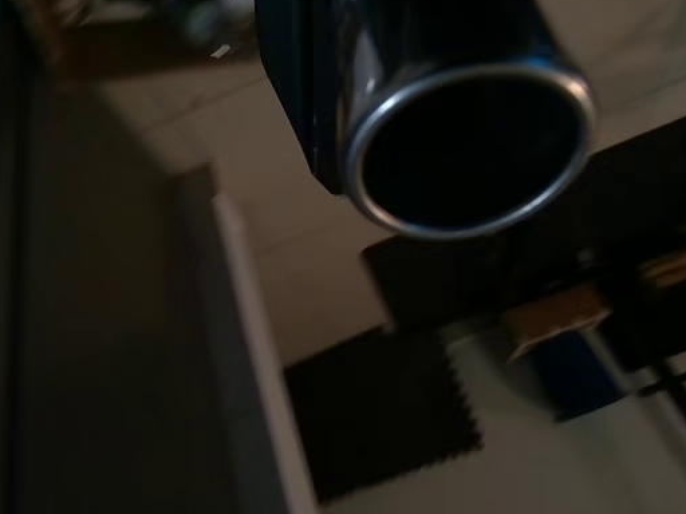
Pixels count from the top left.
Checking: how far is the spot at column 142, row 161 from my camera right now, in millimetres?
863 mm
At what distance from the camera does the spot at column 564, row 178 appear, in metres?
0.066 m
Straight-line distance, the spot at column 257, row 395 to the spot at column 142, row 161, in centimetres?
44.2 cm
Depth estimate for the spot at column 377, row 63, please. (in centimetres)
6.2 cm
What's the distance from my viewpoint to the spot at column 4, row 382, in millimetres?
434 mm
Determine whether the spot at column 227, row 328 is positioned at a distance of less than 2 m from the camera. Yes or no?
yes
